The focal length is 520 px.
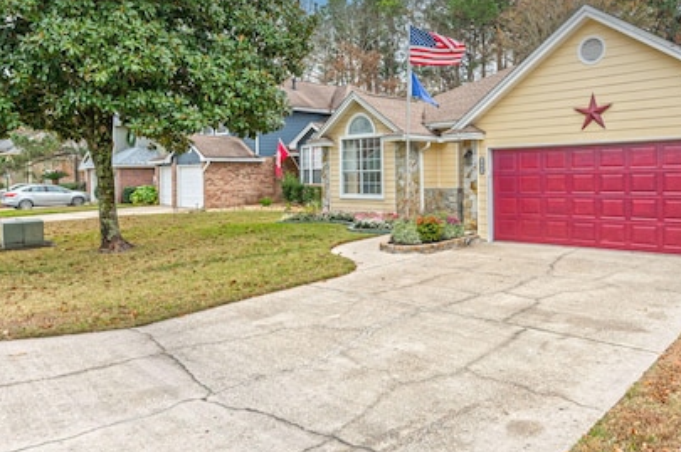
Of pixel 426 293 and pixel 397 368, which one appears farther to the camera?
pixel 426 293

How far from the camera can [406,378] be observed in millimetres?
4329

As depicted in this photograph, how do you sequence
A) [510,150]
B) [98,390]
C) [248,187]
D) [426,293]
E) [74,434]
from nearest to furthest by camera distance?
1. [74,434]
2. [98,390]
3. [426,293]
4. [510,150]
5. [248,187]

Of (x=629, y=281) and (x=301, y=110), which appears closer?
(x=629, y=281)

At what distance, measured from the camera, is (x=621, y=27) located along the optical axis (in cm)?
887

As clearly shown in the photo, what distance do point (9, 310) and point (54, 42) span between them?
4.12m

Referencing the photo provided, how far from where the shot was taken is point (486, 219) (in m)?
11.7

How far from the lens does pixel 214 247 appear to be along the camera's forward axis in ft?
38.9

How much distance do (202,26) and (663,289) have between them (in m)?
9.60

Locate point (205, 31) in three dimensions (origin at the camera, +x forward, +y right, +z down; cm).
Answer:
(1083, -276, -407)

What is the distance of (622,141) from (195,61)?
811cm

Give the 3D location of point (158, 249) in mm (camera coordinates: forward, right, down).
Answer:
(12080, -3932, 463)

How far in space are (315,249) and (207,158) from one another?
13683 mm

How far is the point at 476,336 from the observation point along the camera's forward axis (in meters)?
5.22

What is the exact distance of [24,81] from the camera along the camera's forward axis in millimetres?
8760

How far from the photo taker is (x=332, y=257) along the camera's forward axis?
32.7ft

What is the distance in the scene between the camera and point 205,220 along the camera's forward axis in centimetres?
1843

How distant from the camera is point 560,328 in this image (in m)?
5.33

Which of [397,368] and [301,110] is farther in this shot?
[301,110]

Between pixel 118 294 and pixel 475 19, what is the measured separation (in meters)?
24.5

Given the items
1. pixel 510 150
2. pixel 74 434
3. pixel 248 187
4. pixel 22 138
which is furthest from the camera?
pixel 22 138

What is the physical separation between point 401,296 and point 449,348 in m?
2.06

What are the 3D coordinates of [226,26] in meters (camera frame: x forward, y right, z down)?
(10.89, -2.37, -4.21)
